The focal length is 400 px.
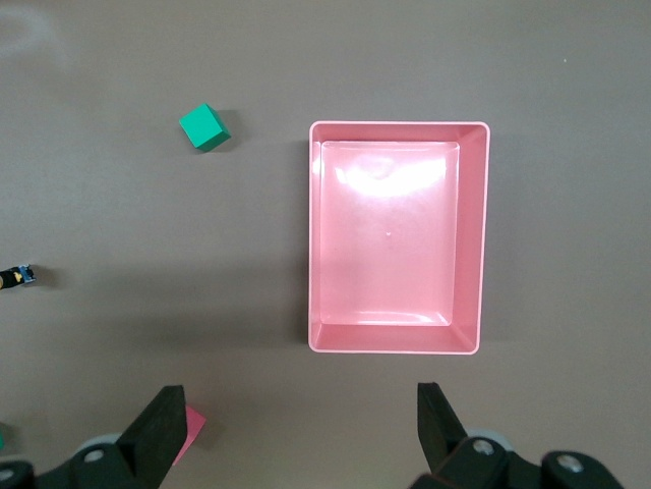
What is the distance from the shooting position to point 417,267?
638 mm

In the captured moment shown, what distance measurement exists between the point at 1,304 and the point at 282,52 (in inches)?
25.09

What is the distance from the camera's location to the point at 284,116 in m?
0.62

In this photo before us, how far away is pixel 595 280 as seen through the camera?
63.0cm

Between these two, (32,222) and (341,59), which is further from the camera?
(32,222)

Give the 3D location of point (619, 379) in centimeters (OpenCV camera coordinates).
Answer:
(48.5, 22.2, 64.8)

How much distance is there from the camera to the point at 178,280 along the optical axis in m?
0.66

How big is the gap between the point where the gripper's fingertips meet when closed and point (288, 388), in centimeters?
54.4

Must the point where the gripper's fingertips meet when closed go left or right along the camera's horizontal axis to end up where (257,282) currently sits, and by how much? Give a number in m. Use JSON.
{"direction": "left", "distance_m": 0.105}

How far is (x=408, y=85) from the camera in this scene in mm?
605

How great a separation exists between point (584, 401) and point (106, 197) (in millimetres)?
867

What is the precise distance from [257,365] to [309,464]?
0.660 ft

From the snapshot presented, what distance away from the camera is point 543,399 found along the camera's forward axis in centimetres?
65.8

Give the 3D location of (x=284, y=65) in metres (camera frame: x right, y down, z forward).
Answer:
(-0.068, -0.280, 0.608)

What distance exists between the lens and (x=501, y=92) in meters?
0.60

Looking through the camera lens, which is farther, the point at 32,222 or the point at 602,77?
the point at 32,222

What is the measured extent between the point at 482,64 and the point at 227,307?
0.56 metres

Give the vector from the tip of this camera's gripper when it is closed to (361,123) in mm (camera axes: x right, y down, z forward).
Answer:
(56, -223, 362)

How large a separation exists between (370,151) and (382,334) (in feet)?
0.94

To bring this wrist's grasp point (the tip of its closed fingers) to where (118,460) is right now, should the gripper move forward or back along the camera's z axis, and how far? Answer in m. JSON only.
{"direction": "back", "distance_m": 0.062}

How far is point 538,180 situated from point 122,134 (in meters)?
0.67

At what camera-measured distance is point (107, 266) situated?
2.160 feet

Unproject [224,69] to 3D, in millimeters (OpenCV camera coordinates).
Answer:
(-162, -275, 612)

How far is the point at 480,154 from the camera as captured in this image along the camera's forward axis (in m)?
0.54
